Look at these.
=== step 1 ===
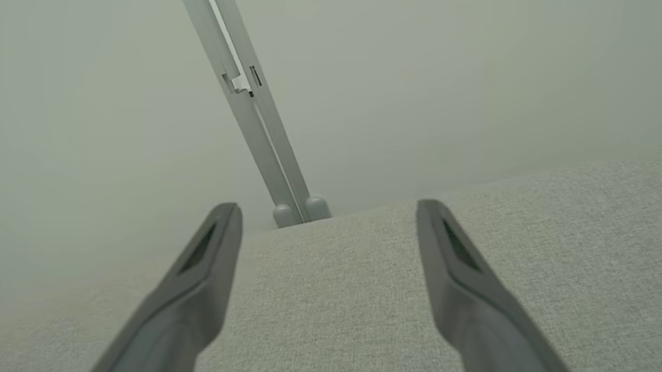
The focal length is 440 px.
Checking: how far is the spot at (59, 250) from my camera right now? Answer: The camera is 0.945m from the spot at (59, 250).
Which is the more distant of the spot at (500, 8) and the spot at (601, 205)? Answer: The spot at (500, 8) is further away.
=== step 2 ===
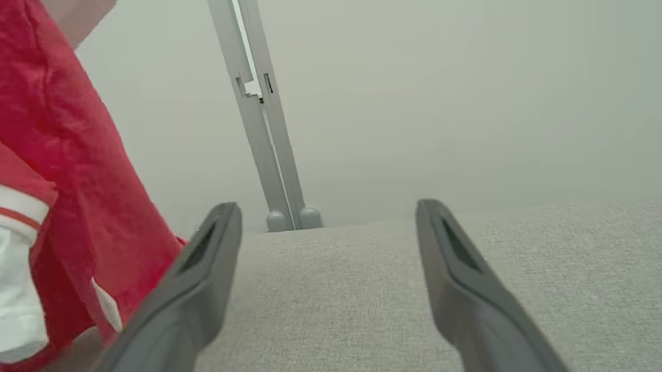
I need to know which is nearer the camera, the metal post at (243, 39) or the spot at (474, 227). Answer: The spot at (474, 227) is the nearer one.
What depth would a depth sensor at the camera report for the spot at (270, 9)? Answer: That's 0.698m.
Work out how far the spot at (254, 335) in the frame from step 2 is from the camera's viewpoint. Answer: I'd estimate 0.337m.
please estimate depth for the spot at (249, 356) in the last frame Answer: It's roughly 0.318m from the lens.
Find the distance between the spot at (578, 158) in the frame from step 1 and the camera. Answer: About 0.742m from the camera.
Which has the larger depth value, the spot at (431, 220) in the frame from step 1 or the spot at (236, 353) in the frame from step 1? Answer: It would be the spot at (236, 353) in the frame from step 1.
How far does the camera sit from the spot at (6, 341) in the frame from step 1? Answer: I'd estimate 0.456m.
